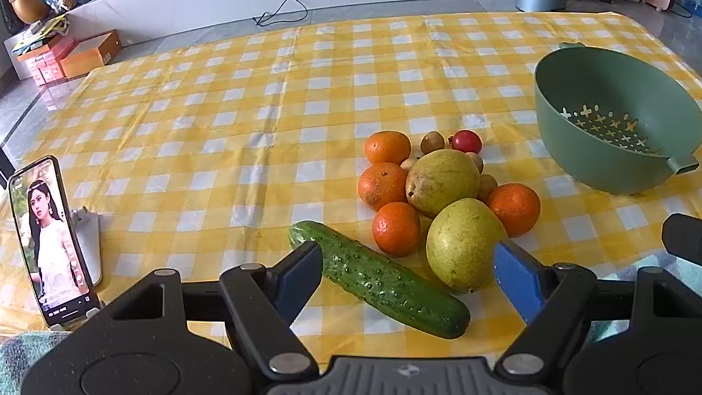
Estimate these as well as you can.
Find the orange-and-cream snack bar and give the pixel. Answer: Not in the image
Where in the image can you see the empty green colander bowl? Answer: (619, 123)
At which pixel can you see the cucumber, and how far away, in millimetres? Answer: (385, 280), 274 millimeters
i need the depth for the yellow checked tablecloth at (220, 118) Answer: 482 millimeters
